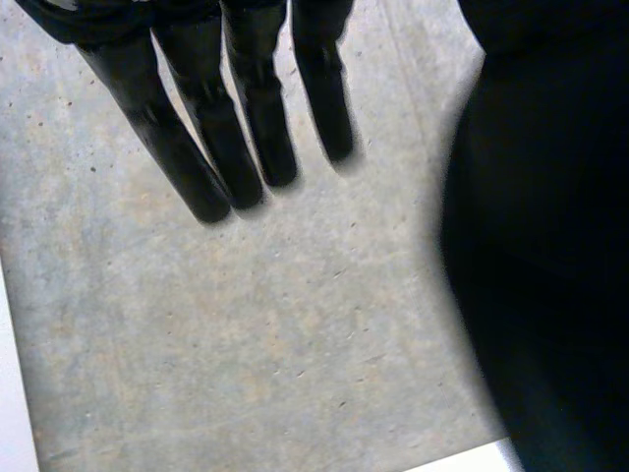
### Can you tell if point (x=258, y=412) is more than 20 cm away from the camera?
yes

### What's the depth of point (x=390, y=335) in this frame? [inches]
Maybe 20 in.

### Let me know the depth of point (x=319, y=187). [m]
Around 0.52 m.

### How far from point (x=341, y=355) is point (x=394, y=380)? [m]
That's roughly 0.07 m.

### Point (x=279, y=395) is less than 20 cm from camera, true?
no

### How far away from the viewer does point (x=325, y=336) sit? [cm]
Close to 50 cm.

